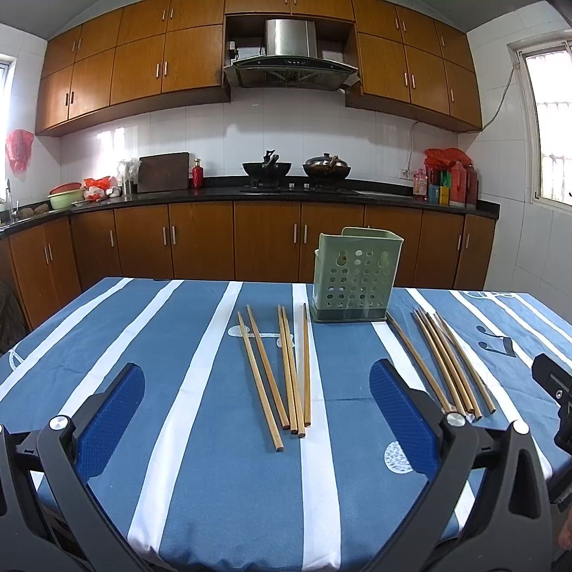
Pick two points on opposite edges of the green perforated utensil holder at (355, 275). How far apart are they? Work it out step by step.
Real size ≈ 15.6 cm
Opposite edges: (353, 322), (360, 227)
Apparent size = √((360 − 353)² + (322 − 227)²) = 95 px
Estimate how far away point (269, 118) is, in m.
1.750
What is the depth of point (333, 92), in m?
1.647
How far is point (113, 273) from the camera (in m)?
1.621
